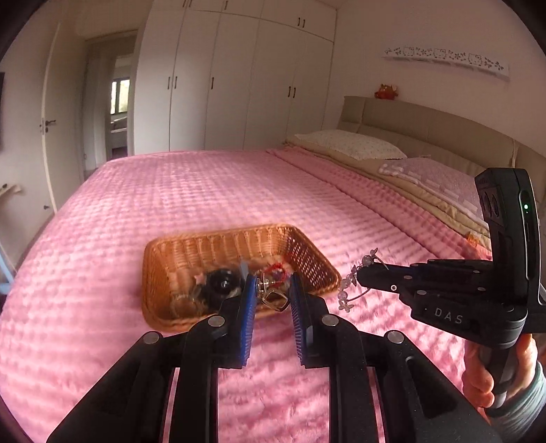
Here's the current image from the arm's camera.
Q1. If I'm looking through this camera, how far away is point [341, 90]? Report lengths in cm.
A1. 199.9 cm

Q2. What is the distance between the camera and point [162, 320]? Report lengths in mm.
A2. 205 mm

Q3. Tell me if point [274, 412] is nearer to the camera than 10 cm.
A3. no

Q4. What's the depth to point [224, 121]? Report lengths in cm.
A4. 193.6 cm

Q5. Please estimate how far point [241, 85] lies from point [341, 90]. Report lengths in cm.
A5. 109.8 cm

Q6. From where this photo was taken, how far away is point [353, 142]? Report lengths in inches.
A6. 47.1 in

